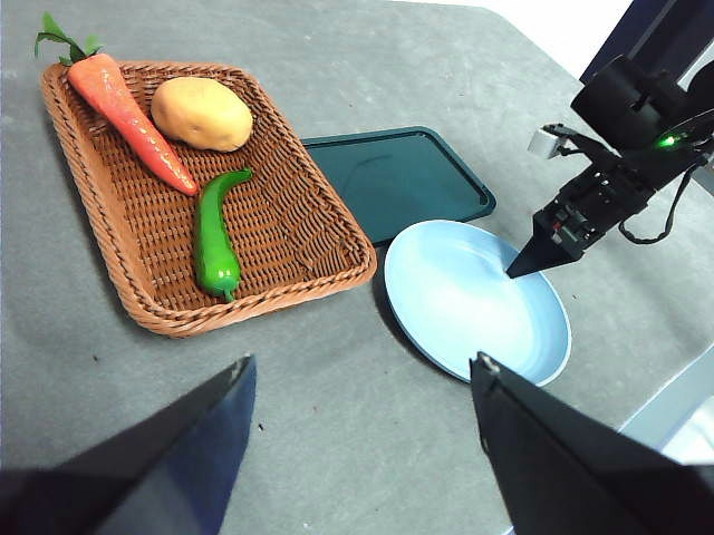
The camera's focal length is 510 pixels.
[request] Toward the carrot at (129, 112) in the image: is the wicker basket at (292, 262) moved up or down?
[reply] Up.
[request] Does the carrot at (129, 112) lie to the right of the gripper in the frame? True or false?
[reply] False.
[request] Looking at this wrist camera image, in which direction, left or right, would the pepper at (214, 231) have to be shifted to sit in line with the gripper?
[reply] Right.
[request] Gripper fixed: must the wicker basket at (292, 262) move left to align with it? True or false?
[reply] False.
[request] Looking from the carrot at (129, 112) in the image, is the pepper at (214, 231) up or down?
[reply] Down.
